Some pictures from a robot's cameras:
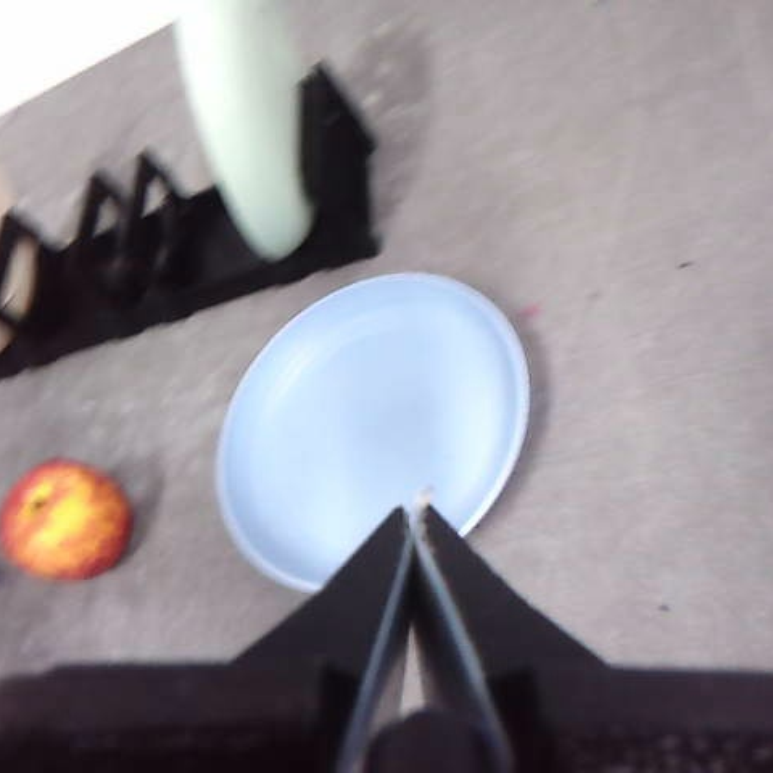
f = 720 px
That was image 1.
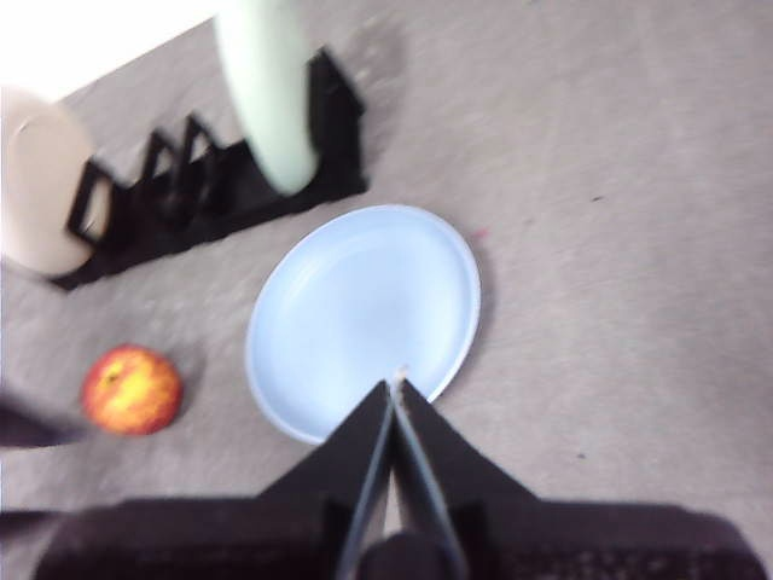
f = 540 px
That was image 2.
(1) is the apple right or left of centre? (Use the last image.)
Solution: left
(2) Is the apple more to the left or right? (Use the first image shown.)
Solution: left
